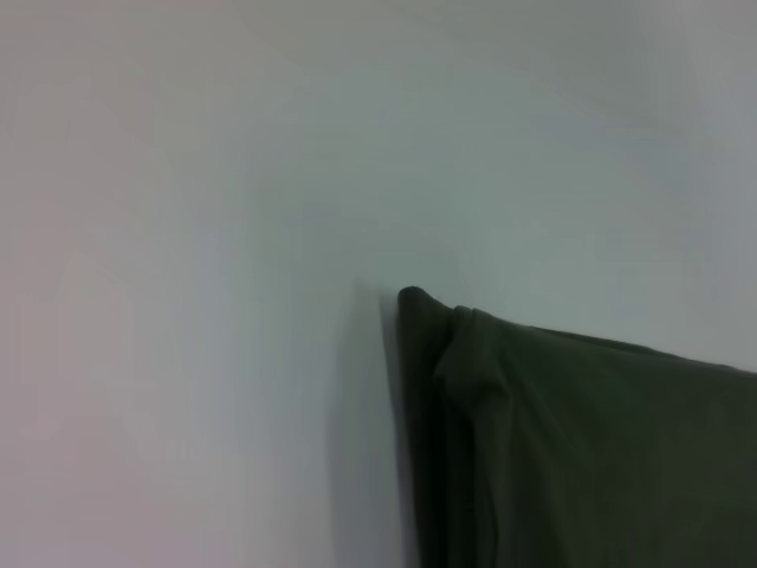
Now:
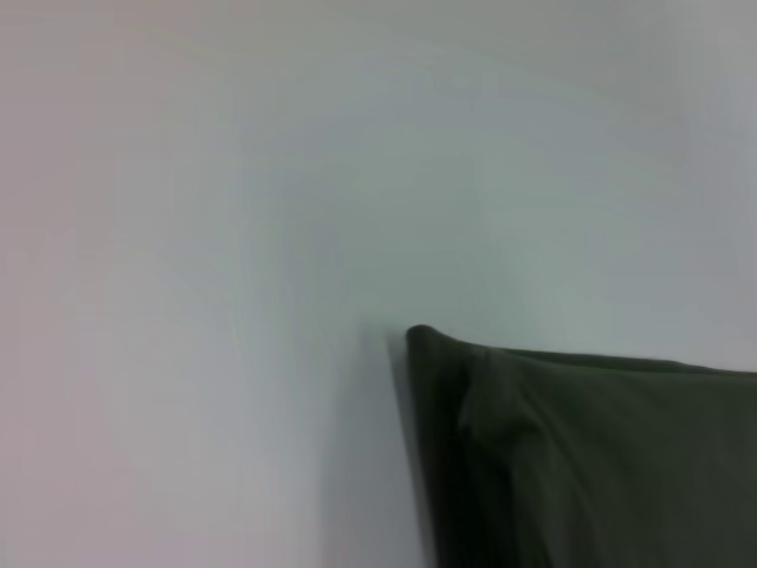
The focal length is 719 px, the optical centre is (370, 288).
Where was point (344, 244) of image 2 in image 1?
[339, 209]
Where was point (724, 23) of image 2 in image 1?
[707, 41]
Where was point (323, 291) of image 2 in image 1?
[317, 250]
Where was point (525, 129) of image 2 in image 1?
[514, 121]
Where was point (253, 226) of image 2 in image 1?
[254, 184]
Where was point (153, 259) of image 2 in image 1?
[158, 204]
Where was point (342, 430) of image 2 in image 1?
[329, 377]
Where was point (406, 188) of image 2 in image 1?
[399, 164]
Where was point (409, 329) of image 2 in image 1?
[401, 290]
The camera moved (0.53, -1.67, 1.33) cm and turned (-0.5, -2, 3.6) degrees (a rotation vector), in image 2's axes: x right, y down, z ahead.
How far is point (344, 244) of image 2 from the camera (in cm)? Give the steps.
Same point in image 1: (339, 209)
Lens distortion: small
With the camera's turn undone = (339, 209) rotated by (0.5, 2, -3.6) degrees = (359, 204)
Shift in y = 204 - 244 = -40 px
Pixels from centre = 204 - 288 = -84 px
Depth = (focal length × move down - pixels from centre × move ahead) / shift = (719 × (-1.67) - (-84) × 1.33) / (-40) = (-1200.73 - (-111.72)) / (-40) = -1089.01 / (-40) = 27.2 cm
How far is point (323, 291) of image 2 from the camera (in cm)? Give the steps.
Same point in image 1: (317, 250)
Lens distortion: small
With the camera's turn undone = (317, 250) rotated by (0.5, 2, -3.6) degrees = (340, 246)
Shift in y = 246 - 291 = -45 px
Pixels from centre = 246 - 288 = -42 px
Depth = (focal length × move down - pixels from centre × move ahead) / shift = (719 × (-1.67) - (-42) × 1.33) / (-45) = (-1200.73 - (-55.86)) / (-45) = -1144.87 / (-45) = 25.4 cm
